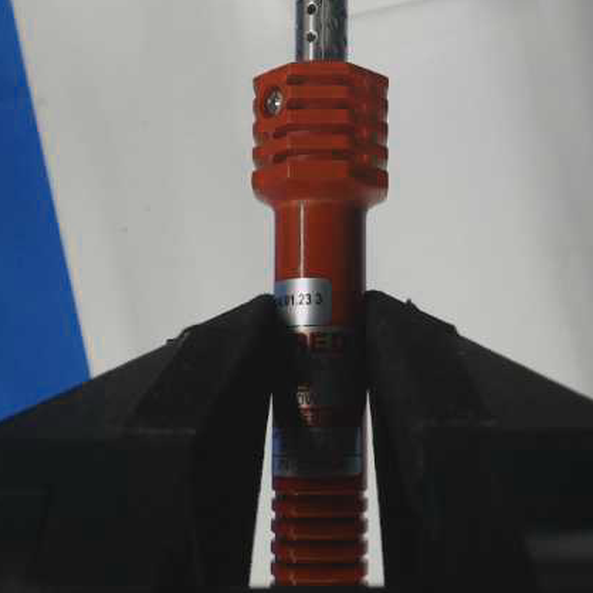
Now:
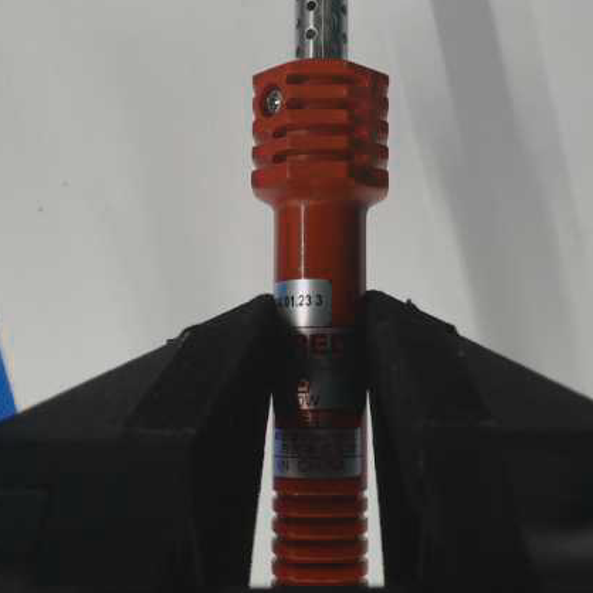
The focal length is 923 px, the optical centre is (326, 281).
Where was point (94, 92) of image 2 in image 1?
[174, 137]
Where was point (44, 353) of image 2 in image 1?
[122, 349]
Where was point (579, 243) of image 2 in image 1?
[565, 260]
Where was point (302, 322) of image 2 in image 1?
moved
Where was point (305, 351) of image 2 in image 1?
moved
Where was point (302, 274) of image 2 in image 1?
moved
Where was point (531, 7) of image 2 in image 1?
[521, 73]
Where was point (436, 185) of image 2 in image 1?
[447, 212]
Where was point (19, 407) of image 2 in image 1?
hidden
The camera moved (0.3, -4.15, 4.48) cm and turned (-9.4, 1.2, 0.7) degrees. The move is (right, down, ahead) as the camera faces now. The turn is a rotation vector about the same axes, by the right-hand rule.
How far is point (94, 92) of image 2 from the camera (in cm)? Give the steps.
Match in image 1: (174, 137)
Lens distortion: small
Corrected for the turn = (174, 137) rotated by (9.4, -1.2, -0.7) degrees = (145, -22)
Shift in y = -22 - 92 = -114 px
Pixels from centre = -22 - 281 = -303 px
Depth = (focal length · move down - pixels from centre · move ahead) / shift = (923 · (-4.15) - (-303) · 4.48) / (-114) = (-3830.45 - (-1357.44)) / (-114) = -2473.01 / (-114) = 21.7 cm
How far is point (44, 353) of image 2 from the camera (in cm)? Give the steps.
Match in image 1: (122, 349)
Lens distortion: small
Corrected for the turn = (122, 349) rotated by (9.4, -1.2, -0.7) degrees = (101, 200)
Shift in y = 200 - 353 = -153 px
Pixels from centre = 200 - 281 = -81 px
Depth = (focal length · move down - pixels from centre · move ahead) / shift = (923 · (-4.15) - (-81) · 4.48) / (-153) = (-3830.45 - (-362.88)) / (-153) = -3467.57 / (-153) = 22.7 cm
